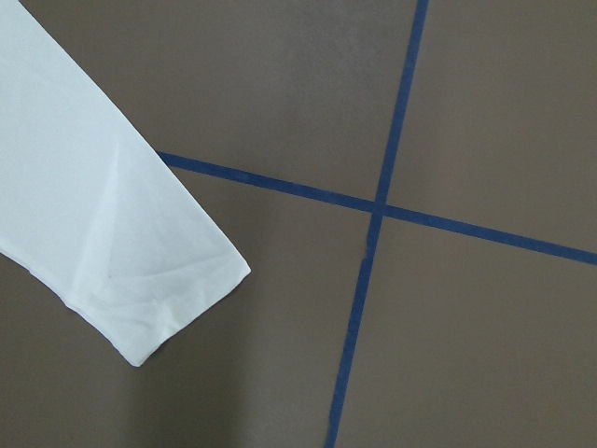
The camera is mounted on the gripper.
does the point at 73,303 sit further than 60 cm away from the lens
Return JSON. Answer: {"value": false}
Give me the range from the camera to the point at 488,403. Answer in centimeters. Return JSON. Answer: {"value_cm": 36.2}
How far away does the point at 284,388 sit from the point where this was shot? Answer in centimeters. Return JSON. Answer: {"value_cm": 35.5}
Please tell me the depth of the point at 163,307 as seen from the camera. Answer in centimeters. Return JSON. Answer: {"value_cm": 35.3}
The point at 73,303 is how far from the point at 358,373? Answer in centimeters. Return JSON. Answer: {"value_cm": 24.1}
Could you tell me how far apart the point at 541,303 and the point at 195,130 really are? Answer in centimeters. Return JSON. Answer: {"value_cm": 33.1}
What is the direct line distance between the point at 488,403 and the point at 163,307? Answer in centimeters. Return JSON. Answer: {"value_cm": 28.2}
